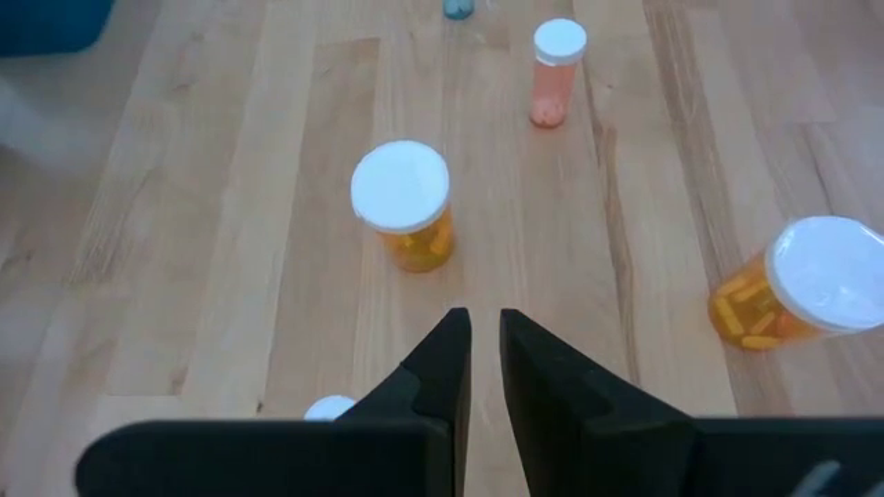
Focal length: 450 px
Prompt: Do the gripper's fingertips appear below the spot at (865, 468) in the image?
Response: no

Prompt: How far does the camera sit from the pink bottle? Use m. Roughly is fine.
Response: 0.23

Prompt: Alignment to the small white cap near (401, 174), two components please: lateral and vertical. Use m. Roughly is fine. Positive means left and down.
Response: (0.03, -0.02)

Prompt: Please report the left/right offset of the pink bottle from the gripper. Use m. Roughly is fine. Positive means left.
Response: -0.05

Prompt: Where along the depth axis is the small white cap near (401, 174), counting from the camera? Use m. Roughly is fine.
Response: 0.20

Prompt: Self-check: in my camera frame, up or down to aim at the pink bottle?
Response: up

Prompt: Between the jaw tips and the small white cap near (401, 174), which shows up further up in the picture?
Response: the small white cap near (401, 174)

